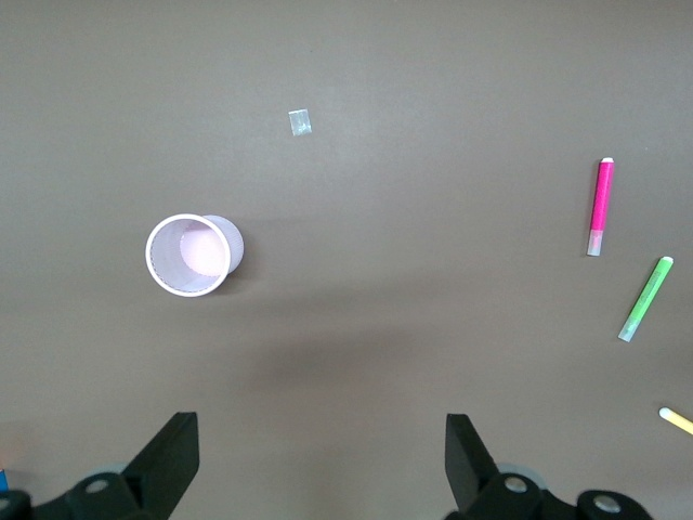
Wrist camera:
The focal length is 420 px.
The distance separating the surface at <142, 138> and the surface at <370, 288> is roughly 35 cm.
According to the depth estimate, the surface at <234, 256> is 51 cm from the camera.
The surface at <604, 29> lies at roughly 53 cm from the camera.
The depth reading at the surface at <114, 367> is 57 cm.
